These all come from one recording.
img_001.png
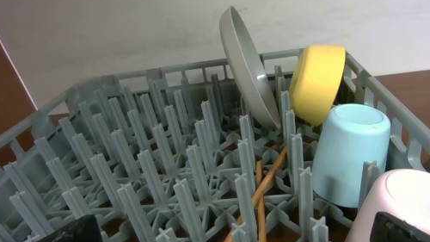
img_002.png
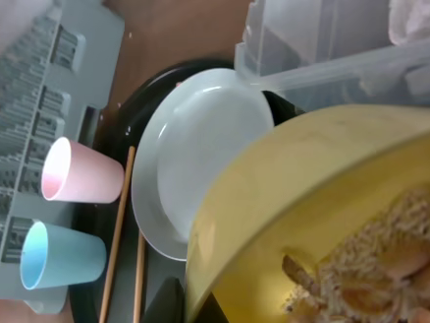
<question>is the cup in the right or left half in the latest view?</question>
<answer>left</answer>
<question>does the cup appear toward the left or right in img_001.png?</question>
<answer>right</answer>
